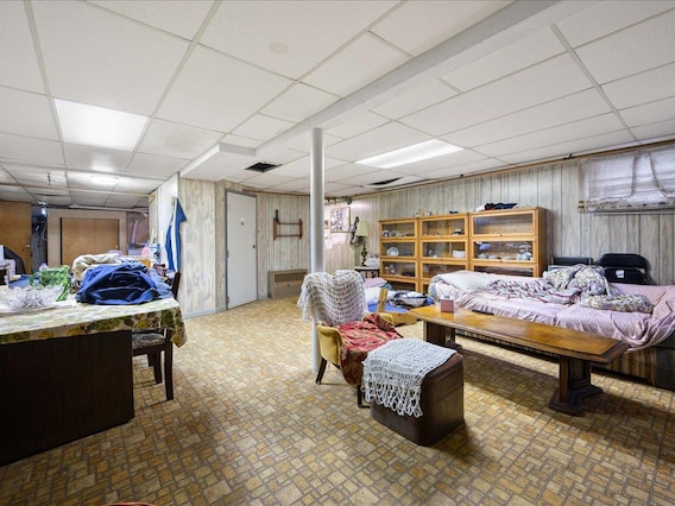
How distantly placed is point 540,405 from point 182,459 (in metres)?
2.41

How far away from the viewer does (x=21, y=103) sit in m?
2.51

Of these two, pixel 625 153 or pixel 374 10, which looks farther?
pixel 625 153

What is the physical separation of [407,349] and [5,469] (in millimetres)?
2347

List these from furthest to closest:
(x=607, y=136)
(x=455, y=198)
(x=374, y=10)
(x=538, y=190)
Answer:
(x=455, y=198)
(x=538, y=190)
(x=607, y=136)
(x=374, y=10)

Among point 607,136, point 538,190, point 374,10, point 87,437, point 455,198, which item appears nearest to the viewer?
point 374,10

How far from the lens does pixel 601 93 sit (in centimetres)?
243

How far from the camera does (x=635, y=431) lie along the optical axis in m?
1.96

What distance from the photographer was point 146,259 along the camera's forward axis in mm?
4610

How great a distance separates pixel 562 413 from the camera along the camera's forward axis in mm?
2185

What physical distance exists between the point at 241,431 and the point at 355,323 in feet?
3.87

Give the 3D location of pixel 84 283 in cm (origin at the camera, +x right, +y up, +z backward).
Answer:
(-184, -22, -234)

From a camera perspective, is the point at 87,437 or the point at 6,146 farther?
the point at 6,146

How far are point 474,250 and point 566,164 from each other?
1.71 m

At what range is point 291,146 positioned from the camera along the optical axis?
3635 mm

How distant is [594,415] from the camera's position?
2.16 meters

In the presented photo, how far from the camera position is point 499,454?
179 centimetres

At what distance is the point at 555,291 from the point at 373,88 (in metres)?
3.19

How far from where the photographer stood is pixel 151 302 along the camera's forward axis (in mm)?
2238

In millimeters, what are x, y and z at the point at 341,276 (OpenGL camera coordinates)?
(41, -214, -2947)

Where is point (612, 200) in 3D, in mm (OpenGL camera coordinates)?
(3466, 668, -3938)

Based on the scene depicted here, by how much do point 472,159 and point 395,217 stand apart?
8.16 feet
